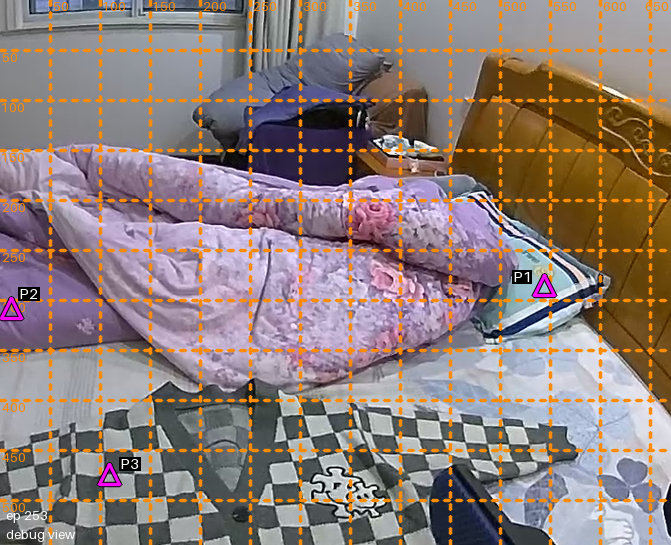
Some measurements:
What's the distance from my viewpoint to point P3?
2.4 ft
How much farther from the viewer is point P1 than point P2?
1.4 ft
